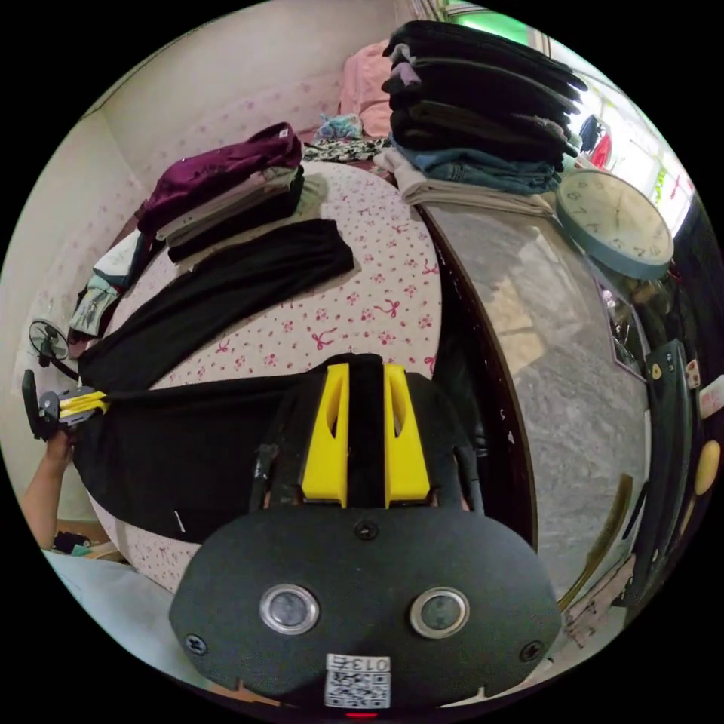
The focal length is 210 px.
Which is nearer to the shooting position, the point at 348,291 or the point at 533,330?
the point at 533,330

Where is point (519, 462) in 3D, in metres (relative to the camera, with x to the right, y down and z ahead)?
(0.159, 0.097, 0.169)

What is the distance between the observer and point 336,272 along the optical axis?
0.26 meters

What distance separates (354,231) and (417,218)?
0.369 ft

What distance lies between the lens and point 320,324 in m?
0.25

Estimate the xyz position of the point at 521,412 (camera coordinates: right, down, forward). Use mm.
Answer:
(151, 43, 167)

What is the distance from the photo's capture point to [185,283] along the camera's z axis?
0.31m

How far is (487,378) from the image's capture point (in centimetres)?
22.5

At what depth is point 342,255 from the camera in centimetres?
26.4

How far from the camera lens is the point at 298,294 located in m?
0.27

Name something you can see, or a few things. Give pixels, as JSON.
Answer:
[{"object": "desk", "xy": [558, 392]}]

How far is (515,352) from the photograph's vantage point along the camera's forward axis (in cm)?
18.6

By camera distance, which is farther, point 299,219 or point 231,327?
point 299,219

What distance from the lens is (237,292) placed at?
0.28 metres

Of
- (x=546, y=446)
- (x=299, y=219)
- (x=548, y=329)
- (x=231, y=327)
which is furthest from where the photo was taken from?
(x=299, y=219)

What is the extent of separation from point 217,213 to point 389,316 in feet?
1.31

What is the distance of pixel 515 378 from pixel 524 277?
14.6 centimetres

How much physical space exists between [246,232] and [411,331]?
0.40m
